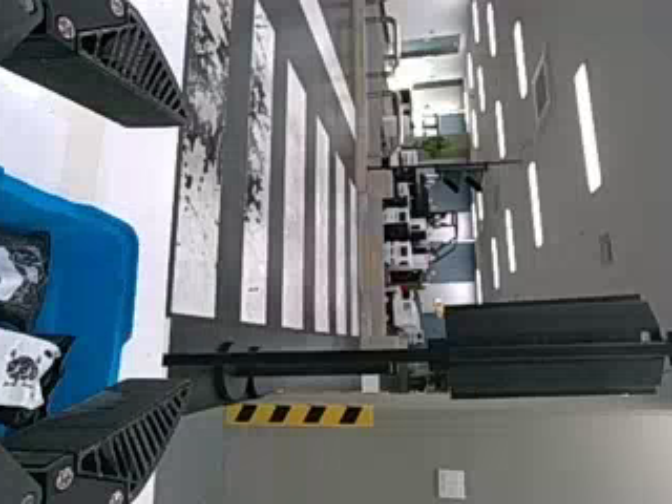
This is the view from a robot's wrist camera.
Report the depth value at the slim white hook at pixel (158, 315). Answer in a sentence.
I don't see a slim white hook.
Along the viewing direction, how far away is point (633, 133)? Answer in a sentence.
I'd estimate 3.46 metres.
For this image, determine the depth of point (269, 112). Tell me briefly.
Somewhere near 3.35 metres.
